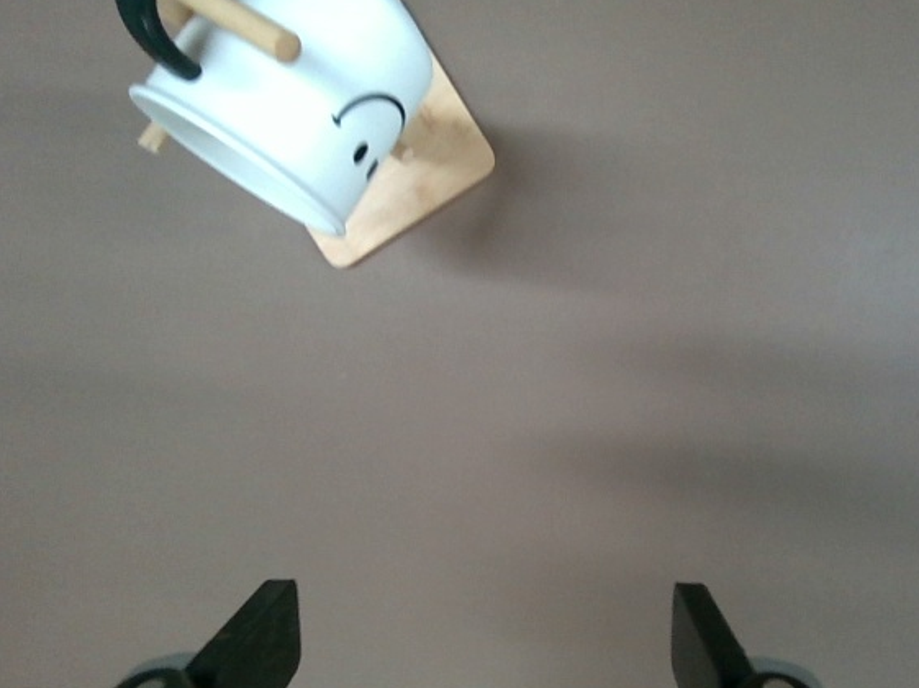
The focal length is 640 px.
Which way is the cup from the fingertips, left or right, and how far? About 2.9 in left, I think.
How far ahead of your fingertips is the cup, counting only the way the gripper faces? 3.2 in along the approach axis.
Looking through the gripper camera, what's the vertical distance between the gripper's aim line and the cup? Jog 5.8 in up.
